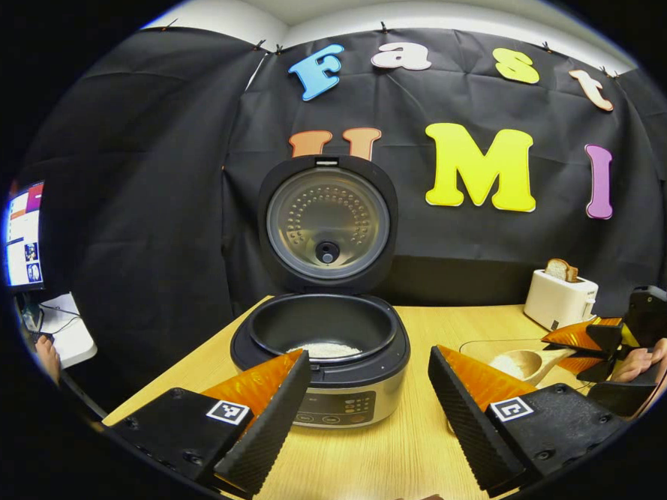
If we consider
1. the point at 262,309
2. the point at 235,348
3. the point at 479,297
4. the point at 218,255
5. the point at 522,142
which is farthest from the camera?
the point at 218,255

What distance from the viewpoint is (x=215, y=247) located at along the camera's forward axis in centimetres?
80.8

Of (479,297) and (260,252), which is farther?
(260,252)

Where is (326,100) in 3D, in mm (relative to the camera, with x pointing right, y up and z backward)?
(-51, 607, -696)

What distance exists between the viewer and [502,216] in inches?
20.73

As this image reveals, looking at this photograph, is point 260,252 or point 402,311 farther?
point 260,252

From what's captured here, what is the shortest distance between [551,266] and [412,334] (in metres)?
0.435

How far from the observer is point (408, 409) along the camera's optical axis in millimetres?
244

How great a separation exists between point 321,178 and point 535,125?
685mm

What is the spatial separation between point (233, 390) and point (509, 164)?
74.2 centimetres

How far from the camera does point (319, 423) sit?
0.191m

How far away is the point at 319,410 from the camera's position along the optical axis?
0.184 m

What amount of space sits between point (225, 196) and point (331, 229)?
61.5cm

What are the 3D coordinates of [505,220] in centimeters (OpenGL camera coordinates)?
(46.6, 9.5, -52.5)

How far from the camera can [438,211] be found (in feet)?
1.954

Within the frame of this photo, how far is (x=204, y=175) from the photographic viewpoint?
2.426 feet

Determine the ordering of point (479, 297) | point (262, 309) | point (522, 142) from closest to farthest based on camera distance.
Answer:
point (262, 309)
point (522, 142)
point (479, 297)

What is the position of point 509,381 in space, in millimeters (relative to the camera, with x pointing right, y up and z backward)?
(78, -71, -71)

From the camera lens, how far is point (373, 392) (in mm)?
182

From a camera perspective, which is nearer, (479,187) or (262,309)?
(262,309)

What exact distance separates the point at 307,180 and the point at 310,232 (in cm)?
9.4

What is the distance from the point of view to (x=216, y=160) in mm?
763

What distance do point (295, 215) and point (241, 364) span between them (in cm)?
25.3
